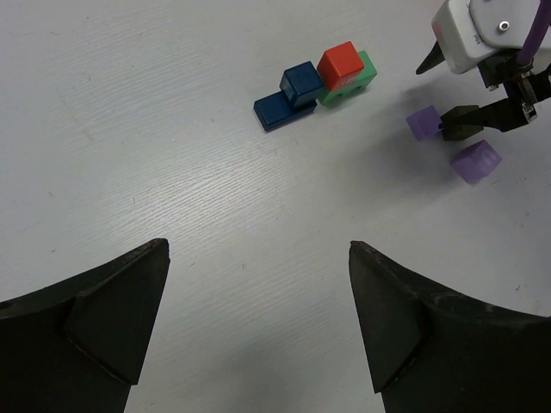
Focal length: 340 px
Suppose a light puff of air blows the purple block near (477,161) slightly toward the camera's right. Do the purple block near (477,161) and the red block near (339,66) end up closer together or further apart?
further apart
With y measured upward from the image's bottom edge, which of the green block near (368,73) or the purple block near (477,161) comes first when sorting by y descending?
the green block
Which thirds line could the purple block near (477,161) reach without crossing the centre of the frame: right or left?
right
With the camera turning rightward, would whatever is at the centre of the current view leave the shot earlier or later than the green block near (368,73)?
earlier
